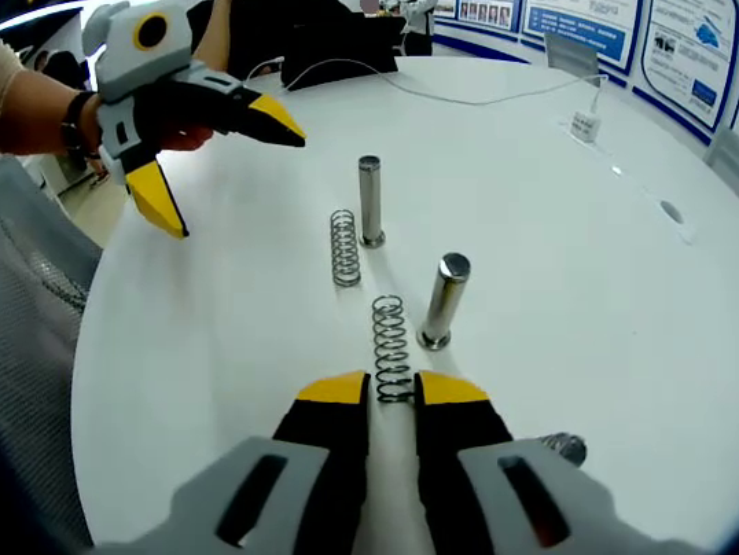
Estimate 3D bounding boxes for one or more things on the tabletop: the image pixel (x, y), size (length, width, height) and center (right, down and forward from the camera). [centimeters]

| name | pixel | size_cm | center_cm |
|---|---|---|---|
| silver metal pin | [453, 269] | [1.2, 1.1, 5.8] | [3.0, 1.5, 11.9] |

